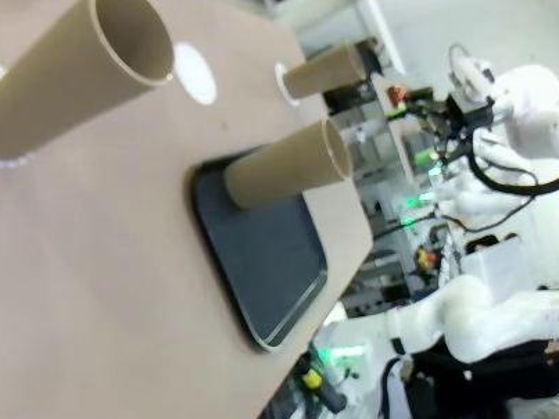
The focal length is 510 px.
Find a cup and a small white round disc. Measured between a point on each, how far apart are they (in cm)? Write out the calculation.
Cup: at (305, 160), depth ≈ 61.5 cm
Small white round disc: at (194, 77), depth ≈ 67.9 cm
Offset in the image plane ≈ 21.5 cm
Depth offset = 67.9 − 61.5 = 6.4 cm
Distance = √(offset in the image plane² + depth offset²) = √(21.5² + 6.4²) = 22.4 cm
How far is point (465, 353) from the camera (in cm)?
104.5
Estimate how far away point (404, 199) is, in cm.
292.7
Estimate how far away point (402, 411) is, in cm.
149.6
